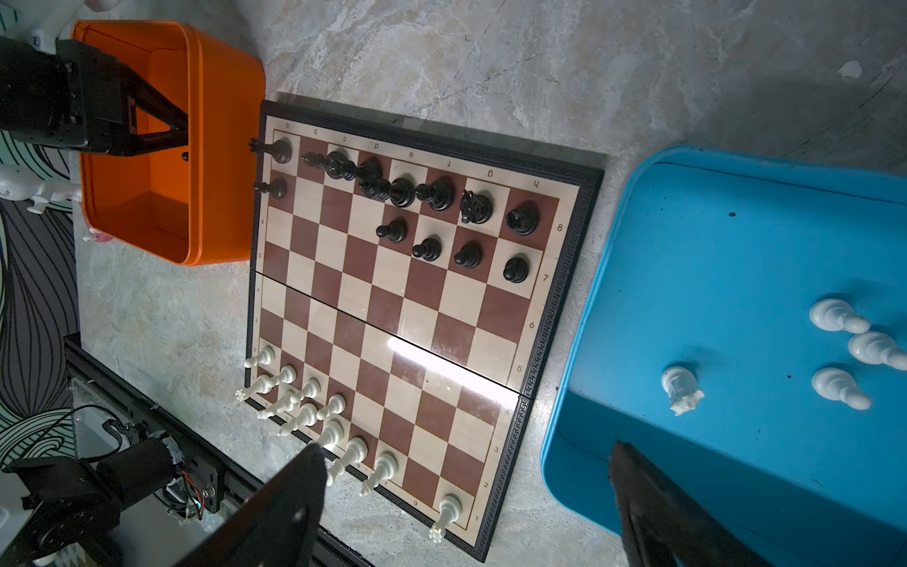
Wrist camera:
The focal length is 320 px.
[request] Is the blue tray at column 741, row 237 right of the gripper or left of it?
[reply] right
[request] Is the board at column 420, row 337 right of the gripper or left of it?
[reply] left
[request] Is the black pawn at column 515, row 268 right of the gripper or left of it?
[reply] right
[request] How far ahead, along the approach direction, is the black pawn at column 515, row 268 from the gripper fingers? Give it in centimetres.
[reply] 11.5 cm
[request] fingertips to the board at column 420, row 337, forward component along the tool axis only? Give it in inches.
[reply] 5.5 in
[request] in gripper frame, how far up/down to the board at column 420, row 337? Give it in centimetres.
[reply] down by 6.2 cm
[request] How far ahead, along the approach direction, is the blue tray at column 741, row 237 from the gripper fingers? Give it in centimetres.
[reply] 10.3 cm
